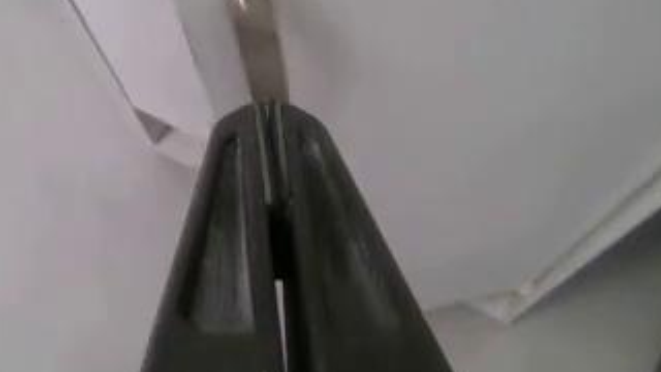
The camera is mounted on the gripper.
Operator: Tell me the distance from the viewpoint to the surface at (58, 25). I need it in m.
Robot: The camera is 1.126 meters from the surface at (58, 25).
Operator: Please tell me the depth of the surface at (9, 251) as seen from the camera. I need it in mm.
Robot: Approximately 979 millimeters.
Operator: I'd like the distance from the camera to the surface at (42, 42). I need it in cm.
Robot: Maybe 111.6 centimeters.
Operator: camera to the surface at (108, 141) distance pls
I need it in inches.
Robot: I'd estimate 41.0 inches.
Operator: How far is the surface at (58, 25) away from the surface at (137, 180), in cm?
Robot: My estimate is 35.4 centimeters.
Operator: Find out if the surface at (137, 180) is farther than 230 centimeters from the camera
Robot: No.
